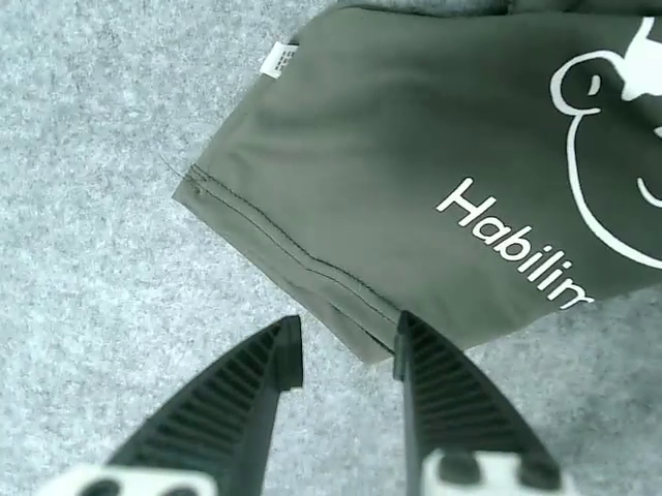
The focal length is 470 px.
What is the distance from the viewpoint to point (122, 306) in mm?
239

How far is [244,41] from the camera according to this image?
201mm

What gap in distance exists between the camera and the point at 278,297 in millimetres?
234

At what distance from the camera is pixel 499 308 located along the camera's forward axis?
0.755 feet

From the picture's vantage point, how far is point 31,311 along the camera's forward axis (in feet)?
0.793

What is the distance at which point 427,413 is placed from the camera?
92 millimetres

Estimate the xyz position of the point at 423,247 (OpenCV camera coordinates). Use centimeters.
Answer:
(4.5, -0.1, 22.4)

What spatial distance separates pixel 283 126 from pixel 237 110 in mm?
22

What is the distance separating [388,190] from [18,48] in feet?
0.581

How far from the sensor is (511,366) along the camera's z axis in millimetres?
238

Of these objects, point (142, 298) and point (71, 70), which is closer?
point (71, 70)

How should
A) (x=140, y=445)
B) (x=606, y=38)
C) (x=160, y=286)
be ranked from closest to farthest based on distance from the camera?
(x=140, y=445) < (x=606, y=38) < (x=160, y=286)

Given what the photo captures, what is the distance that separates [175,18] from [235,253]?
0.107 metres

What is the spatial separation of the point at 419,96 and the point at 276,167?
0.071 m

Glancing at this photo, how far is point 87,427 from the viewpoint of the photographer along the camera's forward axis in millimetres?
259

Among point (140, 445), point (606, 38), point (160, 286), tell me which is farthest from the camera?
point (160, 286)

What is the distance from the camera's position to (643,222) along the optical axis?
215 millimetres

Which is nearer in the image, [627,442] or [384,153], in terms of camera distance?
[384,153]

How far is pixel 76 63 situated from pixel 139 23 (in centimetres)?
3.4

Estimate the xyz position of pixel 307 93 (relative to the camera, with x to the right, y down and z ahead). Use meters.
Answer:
(-0.010, -0.069, 0.206)

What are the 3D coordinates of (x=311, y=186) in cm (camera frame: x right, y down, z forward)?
(-0.8, -2.9, 21.7)

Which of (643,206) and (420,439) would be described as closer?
(420,439)

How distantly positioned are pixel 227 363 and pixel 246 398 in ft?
0.044
